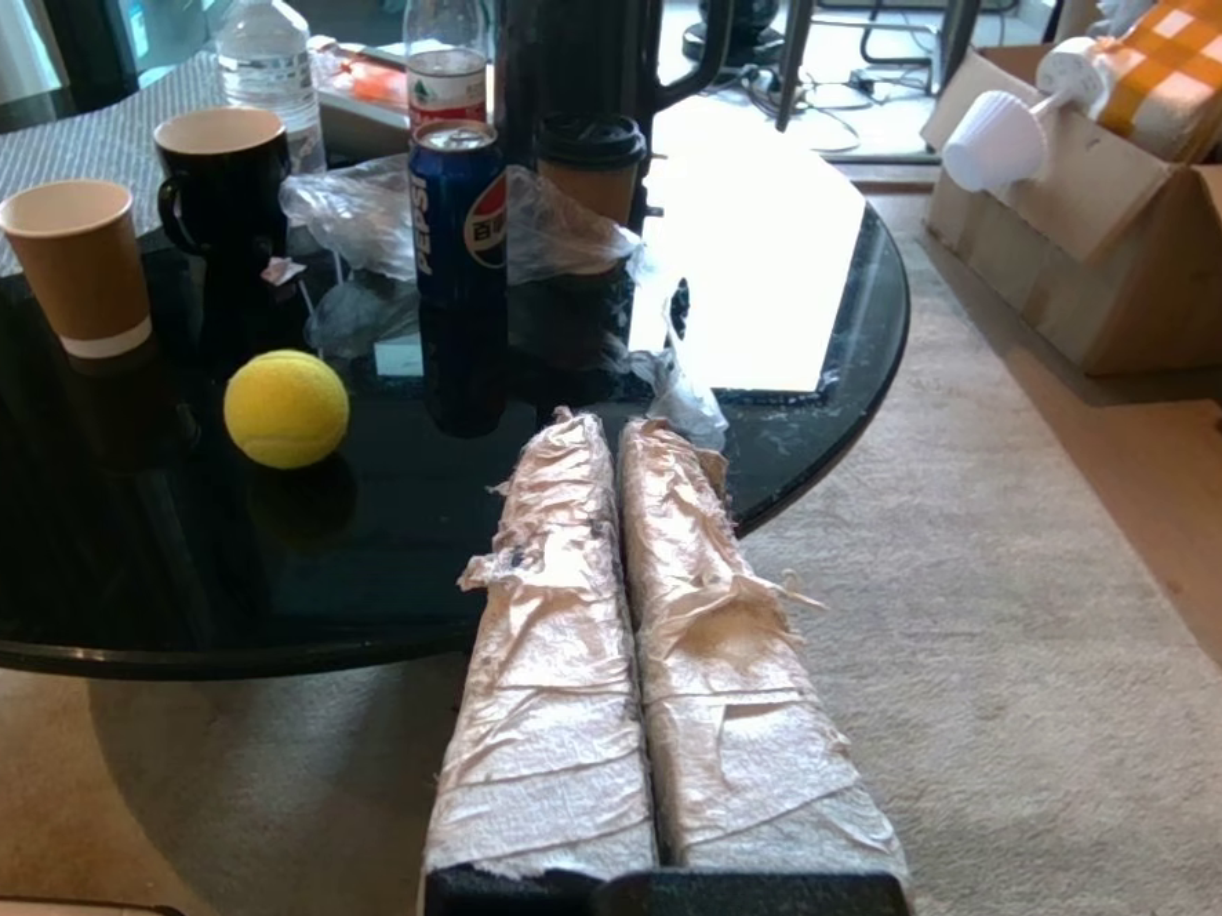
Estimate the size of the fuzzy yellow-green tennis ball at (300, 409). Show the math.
Physical size ~ 6.7 cm
Edges: (224, 409), (348, 409)
Apparent size = 348 - 224 = 124 px
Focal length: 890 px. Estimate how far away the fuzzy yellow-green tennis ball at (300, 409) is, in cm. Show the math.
Distance = focal length * physical size / apparent size = 890 * 6.7 / 124 = 48.1 cm
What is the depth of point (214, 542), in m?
0.468
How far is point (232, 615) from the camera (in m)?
0.430
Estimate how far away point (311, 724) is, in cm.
89.0
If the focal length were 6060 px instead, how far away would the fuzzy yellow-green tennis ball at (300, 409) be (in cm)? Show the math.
Distance = focal length * physical size / apparent size = 6060 * 6.7 / 124 = 327.4 cm
